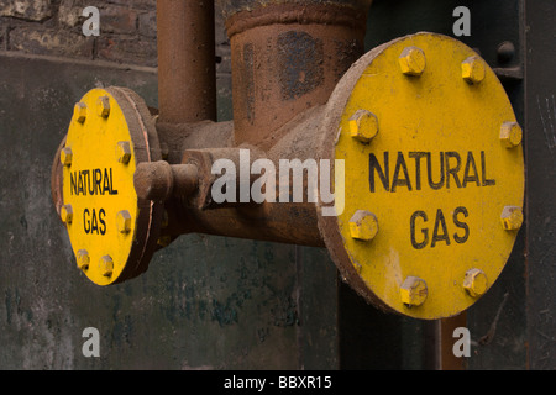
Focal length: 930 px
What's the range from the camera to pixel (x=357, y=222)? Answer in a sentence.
Pixel (x=357, y=222) is at a depth of 89.8 centimetres.
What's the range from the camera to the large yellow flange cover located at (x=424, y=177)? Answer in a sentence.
The large yellow flange cover located at (x=424, y=177) is at a depth of 94.6 centimetres.
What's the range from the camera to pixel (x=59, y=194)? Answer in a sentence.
Pixel (x=59, y=194) is at a depth of 130.2 centimetres.
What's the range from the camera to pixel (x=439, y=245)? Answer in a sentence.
Pixel (x=439, y=245) is at a depth of 95.5 centimetres.
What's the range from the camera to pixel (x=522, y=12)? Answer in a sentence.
Pixel (x=522, y=12) is at a depth of 114.5 centimetres.
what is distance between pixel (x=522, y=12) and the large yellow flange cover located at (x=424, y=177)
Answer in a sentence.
distance from pixel (x=522, y=12) to the large yellow flange cover located at (x=424, y=177) is roughly 32.5 centimetres
